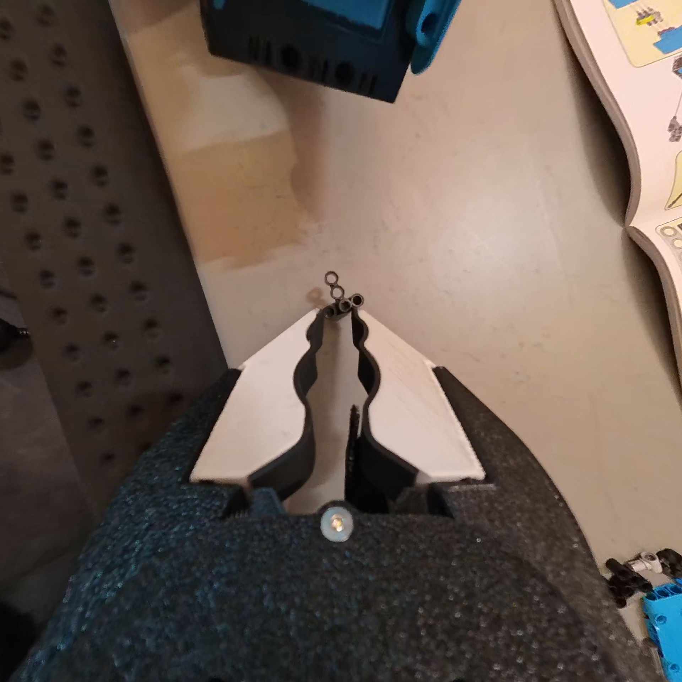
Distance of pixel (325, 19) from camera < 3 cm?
No.
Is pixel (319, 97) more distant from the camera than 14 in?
No.
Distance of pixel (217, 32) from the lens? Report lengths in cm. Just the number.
6.9
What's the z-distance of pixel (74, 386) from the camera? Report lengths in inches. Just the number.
6.3
